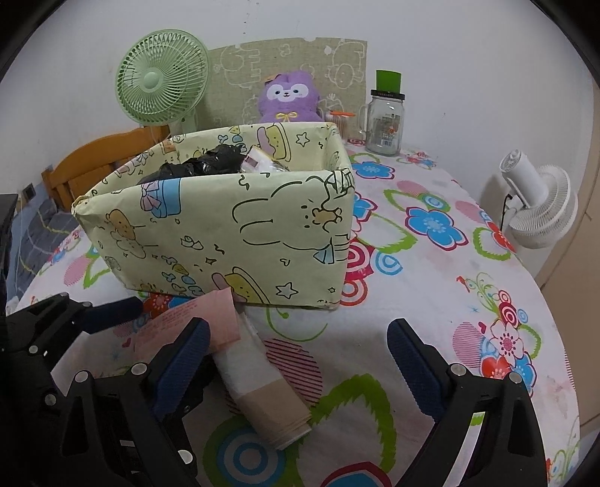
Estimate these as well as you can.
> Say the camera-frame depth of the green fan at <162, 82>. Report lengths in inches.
Roughly 11.0 inches.
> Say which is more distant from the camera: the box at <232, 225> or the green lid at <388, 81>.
The farther one is the green lid.
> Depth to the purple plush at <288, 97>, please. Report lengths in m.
0.401 meters from the camera.
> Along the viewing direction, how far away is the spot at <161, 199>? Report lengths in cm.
Around 10.1 centimeters.
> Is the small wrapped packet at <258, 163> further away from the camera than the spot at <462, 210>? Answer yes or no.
no
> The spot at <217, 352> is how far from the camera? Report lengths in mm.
Looks like 115 millimeters.
